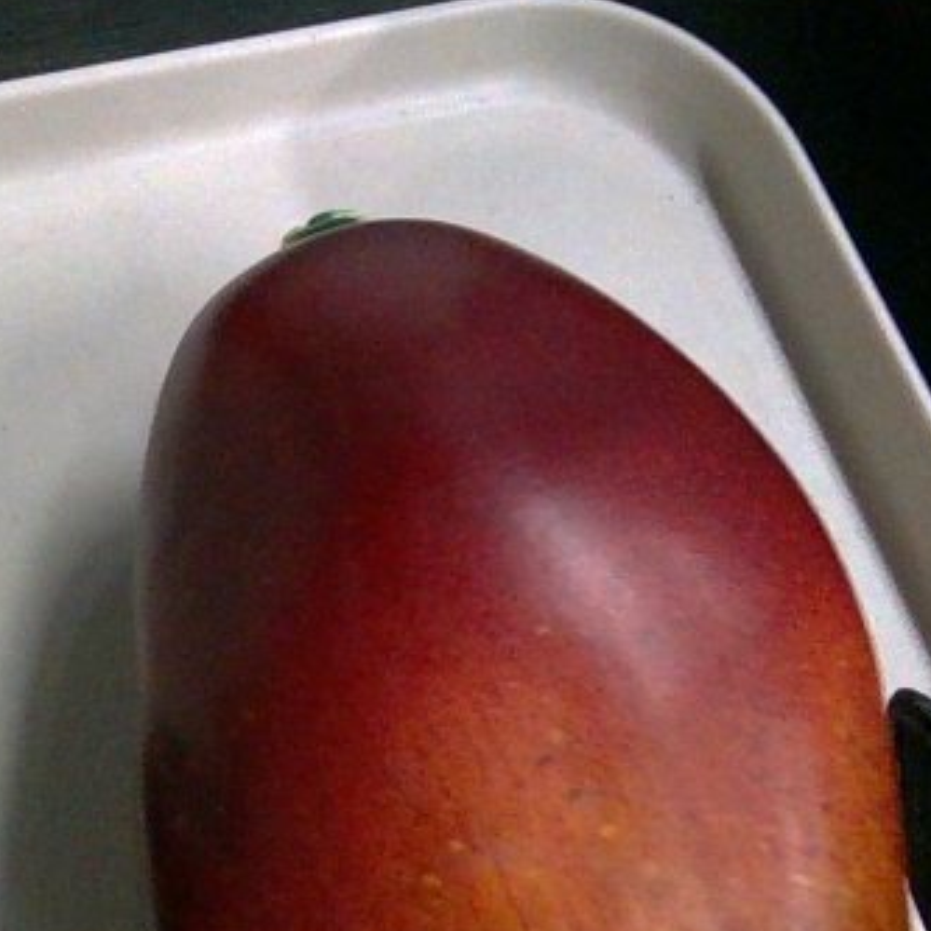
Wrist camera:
**Question:** Robot, is the mango at pixel (521, 731) under 5 centimetres from your finger tips? Answer yes or no.
**Answer:** Yes.

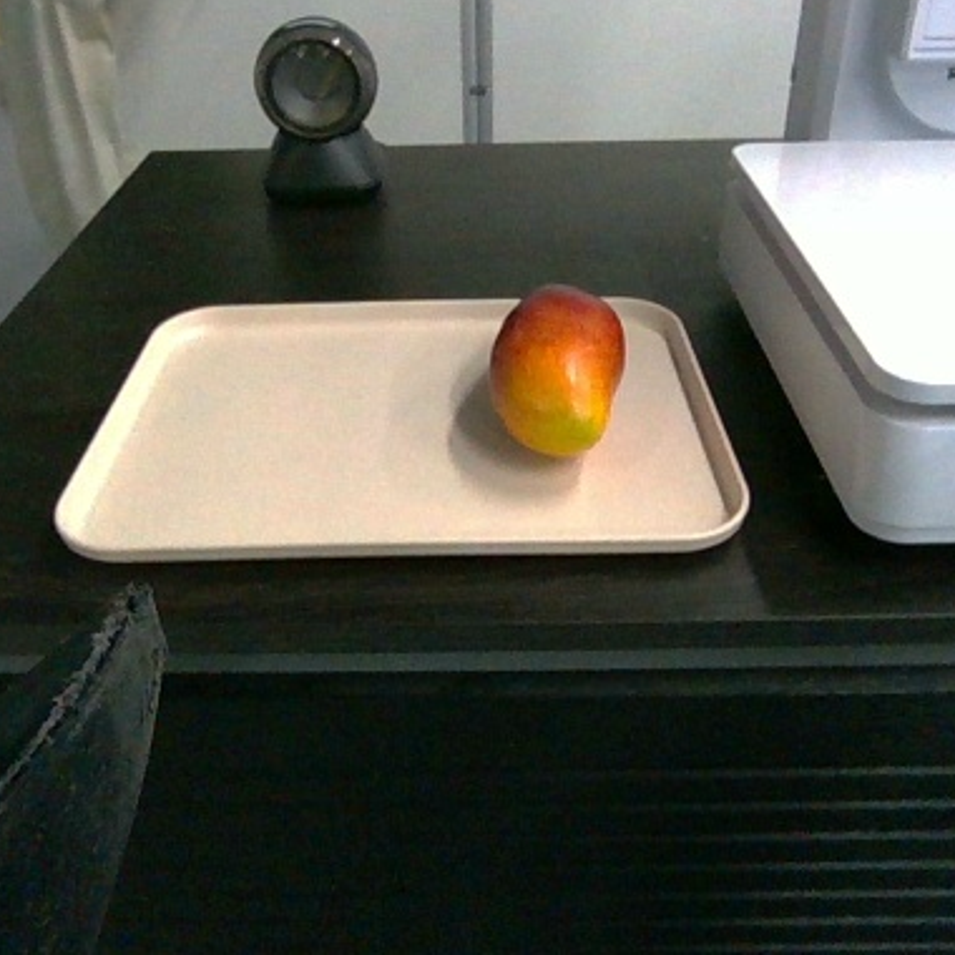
**Question:** Robot, is the beige tray at pixel (277, 478) under 60 centimetres from your finger tips? Answer yes or no.
**Answer:** Yes.

